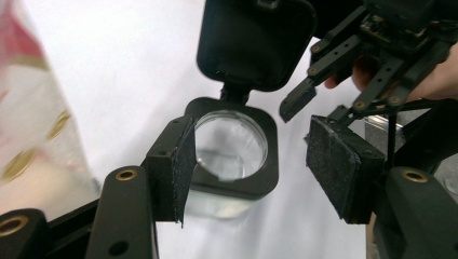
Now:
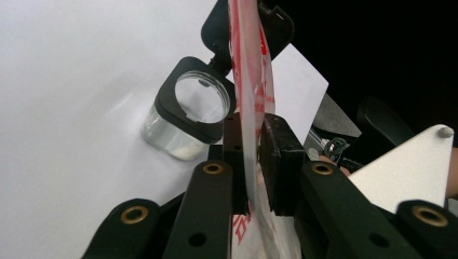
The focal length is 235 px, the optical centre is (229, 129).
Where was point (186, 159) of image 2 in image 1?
[234, 217]
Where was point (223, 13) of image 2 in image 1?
[214, 32]
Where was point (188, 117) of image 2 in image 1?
[221, 179]
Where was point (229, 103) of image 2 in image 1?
[263, 134]
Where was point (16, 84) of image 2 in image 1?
[23, 201]
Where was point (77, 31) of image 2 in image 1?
[72, 115]
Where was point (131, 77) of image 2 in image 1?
[142, 141]
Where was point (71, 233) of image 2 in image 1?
out of view
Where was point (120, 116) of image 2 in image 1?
hidden
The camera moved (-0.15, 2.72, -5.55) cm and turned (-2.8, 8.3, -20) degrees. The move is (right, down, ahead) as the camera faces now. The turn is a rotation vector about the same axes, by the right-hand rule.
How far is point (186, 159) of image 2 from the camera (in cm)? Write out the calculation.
In image 1: (234, 217)
Lens distortion: small
Corrected for the turn = (234, 217) rotated by (2.8, -8.3, 20) degrees = (172, 196)
Parallax in y = 196 − 159 = 37 px
Pixels from centre = 196 − 129 = 67 px
Depth = (focal length × move down − pixels from centre × move ahead) ÷ parallax = (235 × 2.72 − 67 × (-5.55)) ÷ 37 = (639.2 − (-371.85)) ÷ 37 = 1011.05 ÷ 37 = 27.3 cm
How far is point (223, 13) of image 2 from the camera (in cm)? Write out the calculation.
In image 1: (214, 32)
Lens distortion: small
Corrected for the turn = (214, 32) rotated by (2.8, -8.3, 20) degrees = (217, 12)
Parallax in x = 217 − 223 = -6 px, too small to triangulate
Estimated depth ≈ 21.0 cm
